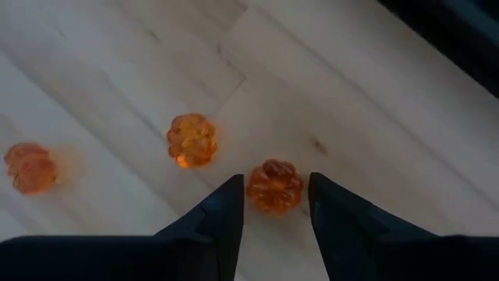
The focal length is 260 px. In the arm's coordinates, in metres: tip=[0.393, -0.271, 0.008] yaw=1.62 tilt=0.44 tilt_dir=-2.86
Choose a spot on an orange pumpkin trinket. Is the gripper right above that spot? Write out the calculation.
Orange pumpkin trinket: at (274, 187)
Where the gripper would land: (275, 185)
Offset right in the picture ~ 0.000 m
Offset up in the picture ~ -0.001 m
Picture right, in the arm's axes = (cos(yaw), sin(yaw)) = (cos(1.62), sin(1.62)) = (-0.049, 0.999)
Picture up, in the arm's axes = (-sin(yaw), cos(yaw)) = (-0.999, -0.049)
Move = offset right * picture right + offset up * picture up = 0.000 * (-0.049, 0.999) + (-0.001) * (-0.999, -0.049) = (0.001, 0.000) m
Target = tip + move = (0.393, -0.271) + (0.001, 0.000) = (0.394, -0.271) m
Distance to move = sqrt(0.001**2 + 0.000**2) = 0.001 m
Lined up (within 0.02 m)? 0.001 < 0.02, so yes
